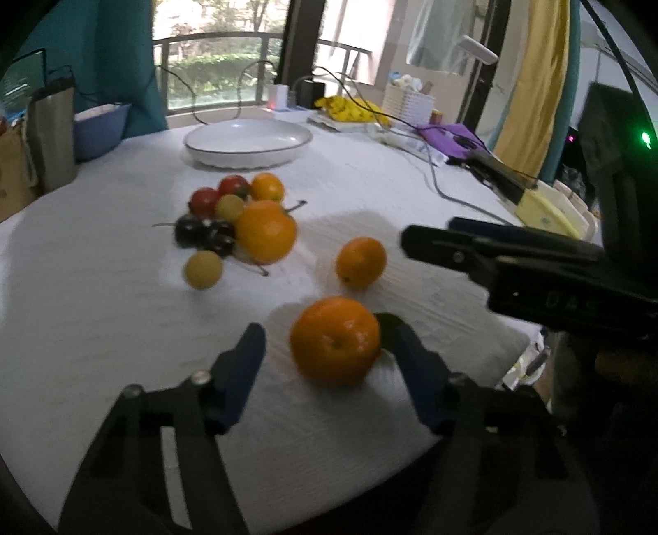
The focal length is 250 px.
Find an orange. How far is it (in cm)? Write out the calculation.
Location: (334, 337)
Opposite edges: (289, 341), (380, 341)
Size in pixels = 380 - 289 = 91 px
Physical size ≈ 4.1 cm
Distance = focal length · physical size / size in pixels = 250 · 4.1 / 91 = 11.3 cm
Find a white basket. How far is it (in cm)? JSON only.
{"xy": [412, 106], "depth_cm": 47.7}
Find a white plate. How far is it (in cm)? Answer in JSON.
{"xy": [238, 143], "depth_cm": 32.0}
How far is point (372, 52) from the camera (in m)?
1.654
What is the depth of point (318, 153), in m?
0.343
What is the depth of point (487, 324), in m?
0.165
